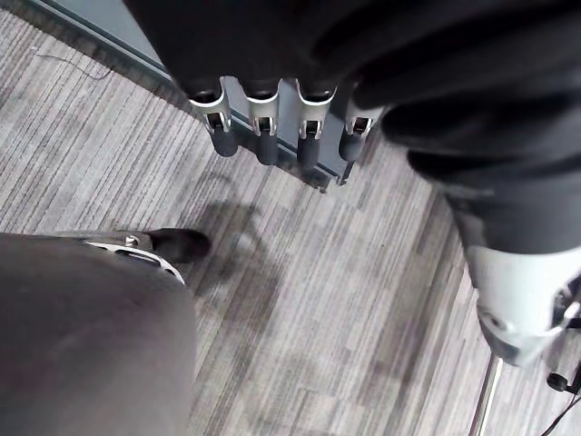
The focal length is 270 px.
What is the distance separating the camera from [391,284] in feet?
2.229

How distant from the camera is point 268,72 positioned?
0.080 m

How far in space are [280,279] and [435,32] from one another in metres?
0.561

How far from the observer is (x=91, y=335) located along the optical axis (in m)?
0.120

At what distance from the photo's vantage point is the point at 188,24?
67 millimetres

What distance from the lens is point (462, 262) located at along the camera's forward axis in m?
0.762

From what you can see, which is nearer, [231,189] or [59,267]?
[59,267]

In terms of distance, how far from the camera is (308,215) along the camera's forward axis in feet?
1.988

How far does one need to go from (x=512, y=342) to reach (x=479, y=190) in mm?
75

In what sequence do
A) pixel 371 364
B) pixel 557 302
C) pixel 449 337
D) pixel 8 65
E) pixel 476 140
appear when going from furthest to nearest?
pixel 449 337, pixel 371 364, pixel 8 65, pixel 557 302, pixel 476 140

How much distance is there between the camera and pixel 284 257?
0.590 metres

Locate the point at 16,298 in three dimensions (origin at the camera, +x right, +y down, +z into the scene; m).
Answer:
(-0.108, 0.028, 0.105)

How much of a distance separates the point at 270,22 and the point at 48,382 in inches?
5.08

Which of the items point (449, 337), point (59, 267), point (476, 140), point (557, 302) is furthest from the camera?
point (449, 337)

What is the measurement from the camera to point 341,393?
637mm

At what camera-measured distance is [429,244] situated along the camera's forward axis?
71.7 centimetres

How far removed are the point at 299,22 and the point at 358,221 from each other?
1.966 ft

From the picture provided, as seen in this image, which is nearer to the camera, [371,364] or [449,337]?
[371,364]

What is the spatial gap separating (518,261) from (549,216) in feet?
0.059

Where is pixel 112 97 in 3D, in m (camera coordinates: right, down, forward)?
(-0.331, -0.228, 0.490)

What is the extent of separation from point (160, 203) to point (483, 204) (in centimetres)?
53.8

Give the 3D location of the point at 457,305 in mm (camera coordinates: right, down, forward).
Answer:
(438, 218, 760)
